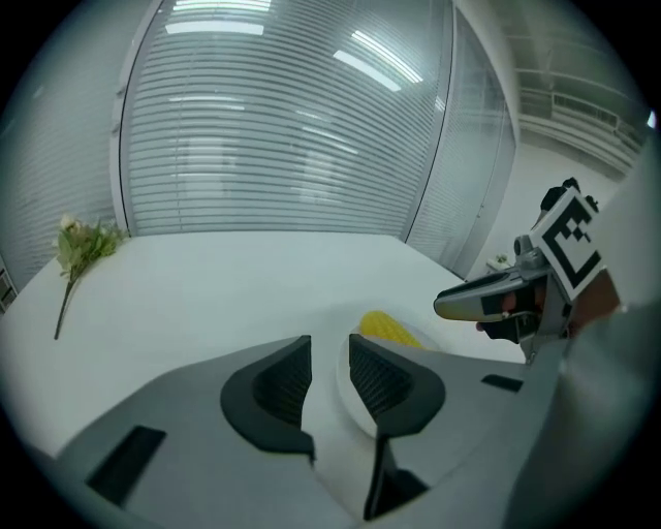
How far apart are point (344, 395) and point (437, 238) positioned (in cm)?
115.5

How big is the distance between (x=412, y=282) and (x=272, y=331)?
323 mm

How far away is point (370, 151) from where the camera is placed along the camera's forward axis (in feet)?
1.51

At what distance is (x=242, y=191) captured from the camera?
362 millimetres

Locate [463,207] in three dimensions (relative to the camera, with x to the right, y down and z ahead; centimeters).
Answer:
(101.7, -43.2, 95.7)

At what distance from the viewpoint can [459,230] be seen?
1.12 meters

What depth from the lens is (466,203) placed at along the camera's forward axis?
37.62 inches

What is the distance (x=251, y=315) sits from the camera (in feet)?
0.60

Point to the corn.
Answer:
(388, 329)

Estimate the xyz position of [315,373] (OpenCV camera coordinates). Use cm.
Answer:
(-1.6, 11.3, 14.0)

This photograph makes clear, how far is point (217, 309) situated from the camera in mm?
176

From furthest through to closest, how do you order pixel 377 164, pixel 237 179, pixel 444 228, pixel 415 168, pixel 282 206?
pixel 444 228, pixel 415 168, pixel 377 164, pixel 282 206, pixel 237 179

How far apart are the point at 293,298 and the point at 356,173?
46.3 centimetres

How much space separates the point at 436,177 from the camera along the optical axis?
0.66 m

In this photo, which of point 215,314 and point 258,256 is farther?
point 258,256

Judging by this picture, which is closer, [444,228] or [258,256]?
[258,256]

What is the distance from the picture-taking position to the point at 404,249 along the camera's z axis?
55.4cm

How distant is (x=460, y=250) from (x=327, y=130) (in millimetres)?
1741
